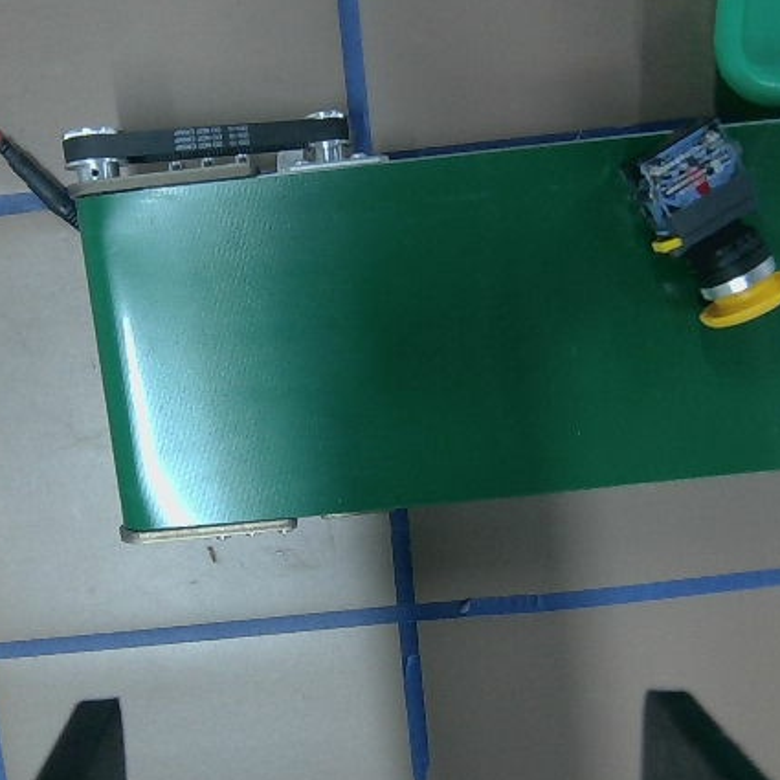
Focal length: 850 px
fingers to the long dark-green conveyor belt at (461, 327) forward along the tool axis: 0.214 metres
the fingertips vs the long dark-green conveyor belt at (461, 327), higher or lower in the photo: lower
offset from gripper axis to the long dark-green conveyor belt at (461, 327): 0.051 metres right and 0.069 metres up
